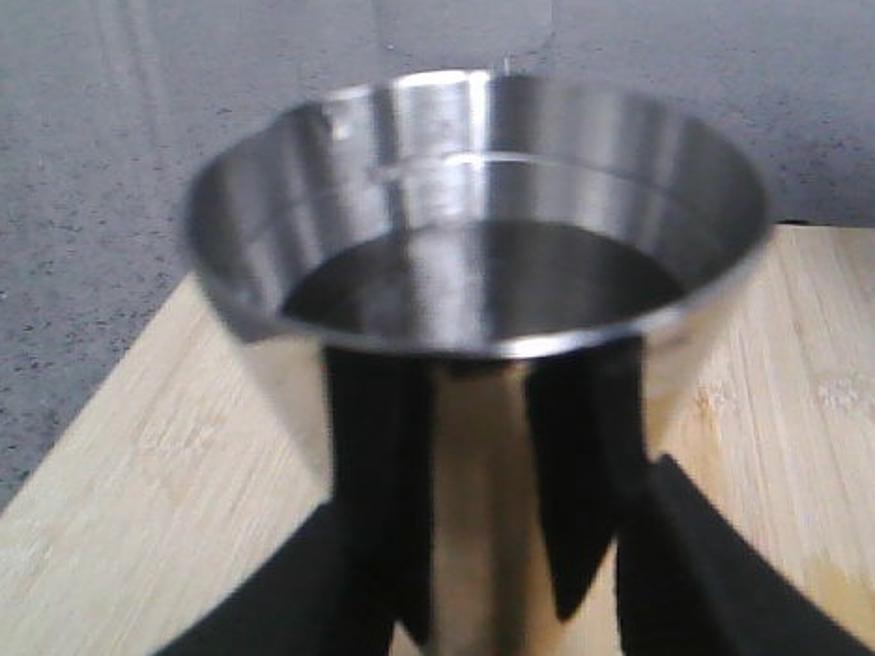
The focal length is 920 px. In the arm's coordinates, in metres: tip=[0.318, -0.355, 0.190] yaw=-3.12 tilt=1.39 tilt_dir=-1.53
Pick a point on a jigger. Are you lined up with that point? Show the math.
Jigger: pixel (468, 271)
Going straight down, the gripper lands at: (513, 514)
Offset right in the image: about -0.002 m
Offset up in the image: about -0.005 m (measured parallel to the ground, though from here the point appears above the landing spot)
Image right, in the arm's axes = (cos(yaw), sin(yaw)) = (cos(-3.12), sin(-3.12)) = (-1.000, -0.022)
Image up, in the arm's axes = (-sin(yaw), cos(yaw)) = (0.022, -1.000)
Move = offset right * image right + offset up * image up = -0.002 * (-1.000, -0.022) + (-0.005) * (0.022, -1.000) = (0.002, 0.005) m
Target = tip + move = (0.318, -0.355) + (0.002, 0.005) = (0.320, -0.350) m
Distance to move = sqrt(0.002^2 + 0.005^2) = 0.005 m
Lined up (within 0.02 m)? 0.005 < 0.02, so yes
